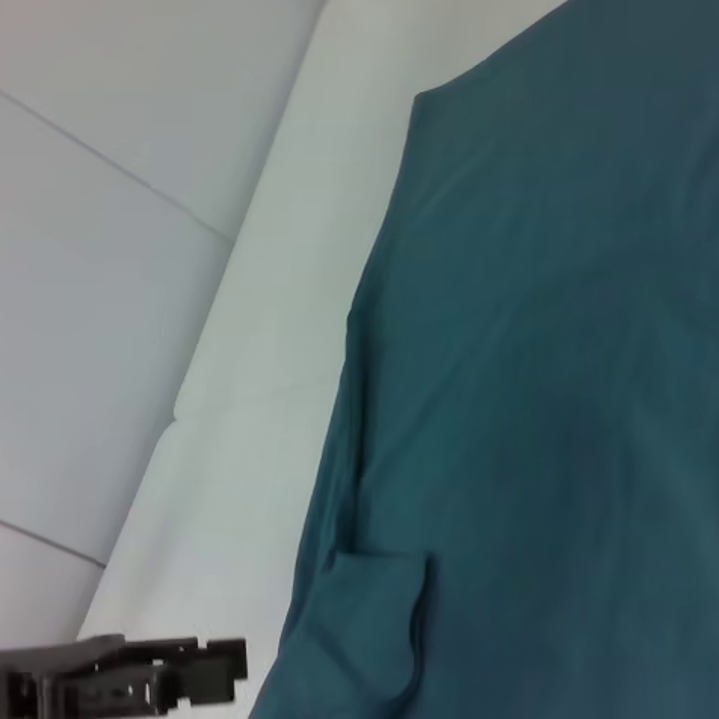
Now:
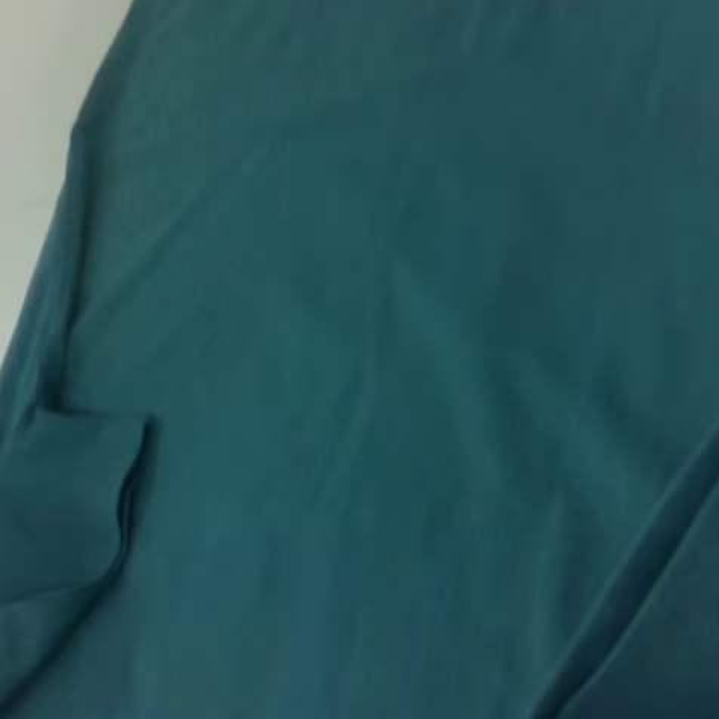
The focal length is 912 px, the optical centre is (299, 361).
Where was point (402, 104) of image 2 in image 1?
[623, 272]
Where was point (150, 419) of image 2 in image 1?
[430, 556]
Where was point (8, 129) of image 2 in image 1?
[296, 322]
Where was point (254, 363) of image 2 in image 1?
[514, 503]
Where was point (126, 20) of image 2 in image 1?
[384, 224]
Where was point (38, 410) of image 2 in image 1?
[338, 553]
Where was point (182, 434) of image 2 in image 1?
[458, 568]
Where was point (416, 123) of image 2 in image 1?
[636, 286]
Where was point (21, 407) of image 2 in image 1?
[325, 551]
